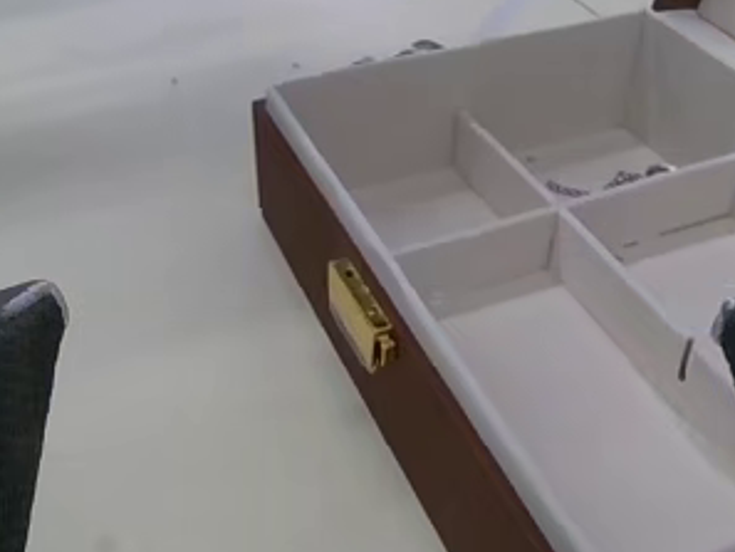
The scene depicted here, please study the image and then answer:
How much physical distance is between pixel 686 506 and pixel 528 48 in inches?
7.26

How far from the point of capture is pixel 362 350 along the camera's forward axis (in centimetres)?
26.7

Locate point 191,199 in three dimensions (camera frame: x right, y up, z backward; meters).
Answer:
(-0.071, 0.030, -0.380)

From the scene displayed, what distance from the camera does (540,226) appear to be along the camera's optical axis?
325 mm

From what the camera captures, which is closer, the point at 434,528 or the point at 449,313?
the point at 434,528

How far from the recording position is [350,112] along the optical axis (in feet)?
1.162

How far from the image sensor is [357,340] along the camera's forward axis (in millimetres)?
268

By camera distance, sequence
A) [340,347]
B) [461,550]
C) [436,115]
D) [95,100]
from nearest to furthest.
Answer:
[461,550]
[340,347]
[436,115]
[95,100]

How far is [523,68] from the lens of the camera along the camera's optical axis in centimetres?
37.3

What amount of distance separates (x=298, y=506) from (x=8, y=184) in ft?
0.662

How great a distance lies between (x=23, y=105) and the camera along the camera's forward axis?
1.427 ft

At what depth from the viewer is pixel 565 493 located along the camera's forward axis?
26.8 centimetres

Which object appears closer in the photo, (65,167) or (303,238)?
(303,238)

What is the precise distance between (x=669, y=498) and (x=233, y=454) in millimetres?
122

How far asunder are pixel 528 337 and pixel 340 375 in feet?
0.202

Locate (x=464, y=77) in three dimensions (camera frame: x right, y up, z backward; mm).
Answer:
(36, 75, -366)

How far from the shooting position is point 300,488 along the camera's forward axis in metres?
0.274

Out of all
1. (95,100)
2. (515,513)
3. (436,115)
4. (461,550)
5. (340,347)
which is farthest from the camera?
(95,100)

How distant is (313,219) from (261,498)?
8.9cm

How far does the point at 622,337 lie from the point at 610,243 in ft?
0.150

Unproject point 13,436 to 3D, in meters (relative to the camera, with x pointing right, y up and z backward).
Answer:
(-0.031, -0.014, -0.083)

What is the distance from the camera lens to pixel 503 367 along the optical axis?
0.998 feet

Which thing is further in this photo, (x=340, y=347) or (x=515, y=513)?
(x=340, y=347)
